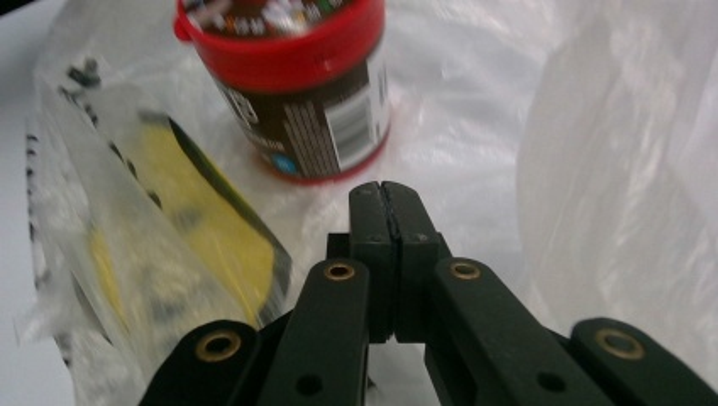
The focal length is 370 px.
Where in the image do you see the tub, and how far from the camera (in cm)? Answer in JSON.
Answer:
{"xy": [305, 83], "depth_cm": 10.9}

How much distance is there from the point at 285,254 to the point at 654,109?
0.577ft

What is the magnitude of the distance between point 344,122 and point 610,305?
0.361 feet

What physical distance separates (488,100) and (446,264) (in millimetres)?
124

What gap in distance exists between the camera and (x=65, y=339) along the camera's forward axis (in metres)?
0.138

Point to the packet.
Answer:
[195,203]

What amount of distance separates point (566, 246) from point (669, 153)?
0.068 metres

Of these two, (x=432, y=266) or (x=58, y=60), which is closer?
(x=432, y=266)

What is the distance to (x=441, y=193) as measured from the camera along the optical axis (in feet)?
0.476

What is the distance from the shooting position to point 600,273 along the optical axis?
0.128m

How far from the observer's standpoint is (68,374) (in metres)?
0.137

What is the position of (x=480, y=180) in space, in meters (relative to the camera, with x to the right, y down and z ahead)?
(0.050, -0.010, 0.149)

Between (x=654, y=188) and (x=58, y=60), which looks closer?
(x=654, y=188)

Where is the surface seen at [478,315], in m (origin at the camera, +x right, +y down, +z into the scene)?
(0.020, 0.019, 0.061)

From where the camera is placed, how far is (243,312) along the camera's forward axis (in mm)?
125

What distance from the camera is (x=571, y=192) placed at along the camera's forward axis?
14.5 centimetres

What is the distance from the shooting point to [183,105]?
19.2 cm

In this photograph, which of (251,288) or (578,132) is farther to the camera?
(578,132)

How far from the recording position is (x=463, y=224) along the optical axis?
13.8 centimetres
